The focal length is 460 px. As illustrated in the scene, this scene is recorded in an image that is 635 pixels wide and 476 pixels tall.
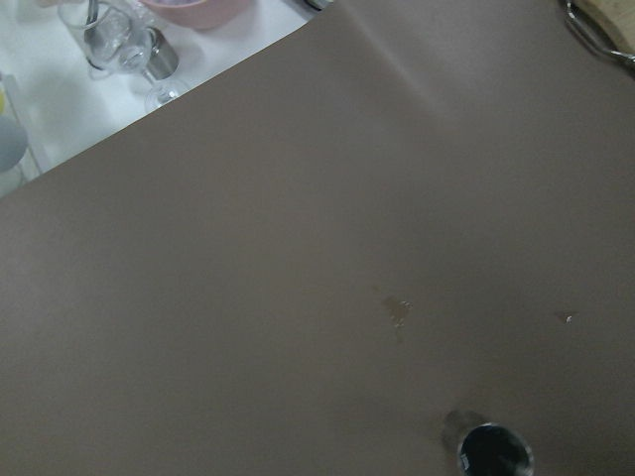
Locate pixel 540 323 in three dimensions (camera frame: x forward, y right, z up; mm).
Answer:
(427, 206, -77)

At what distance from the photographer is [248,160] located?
505 millimetres

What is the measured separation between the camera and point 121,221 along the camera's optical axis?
50.7 centimetres

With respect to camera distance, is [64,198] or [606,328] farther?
[64,198]

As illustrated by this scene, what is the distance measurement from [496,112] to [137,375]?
0.457 meters

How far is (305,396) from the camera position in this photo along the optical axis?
439mm

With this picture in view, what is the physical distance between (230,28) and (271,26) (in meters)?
0.060

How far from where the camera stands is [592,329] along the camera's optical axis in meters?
0.420

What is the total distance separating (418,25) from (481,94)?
11.0 centimetres

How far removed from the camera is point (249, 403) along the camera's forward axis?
444 millimetres

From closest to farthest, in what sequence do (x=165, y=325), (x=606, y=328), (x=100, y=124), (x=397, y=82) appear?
(x=606, y=328)
(x=165, y=325)
(x=397, y=82)
(x=100, y=124)

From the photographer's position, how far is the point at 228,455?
435 mm

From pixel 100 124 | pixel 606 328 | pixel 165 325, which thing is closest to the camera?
pixel 606 328

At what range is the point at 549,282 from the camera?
0.435 m

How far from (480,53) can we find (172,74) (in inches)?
16.47

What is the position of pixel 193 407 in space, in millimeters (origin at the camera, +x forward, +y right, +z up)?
(450, -121, -162)

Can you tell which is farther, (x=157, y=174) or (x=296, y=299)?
(x=157, y=174)

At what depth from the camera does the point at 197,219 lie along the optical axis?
497 mm

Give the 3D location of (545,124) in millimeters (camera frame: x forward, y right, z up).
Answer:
(472, 233, 119)

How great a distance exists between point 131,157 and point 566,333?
48.6 centimetres

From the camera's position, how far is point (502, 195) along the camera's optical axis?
46.0 centimetres

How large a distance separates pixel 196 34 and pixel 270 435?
0.557 metres

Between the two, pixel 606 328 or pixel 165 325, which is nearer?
pixel 606 328
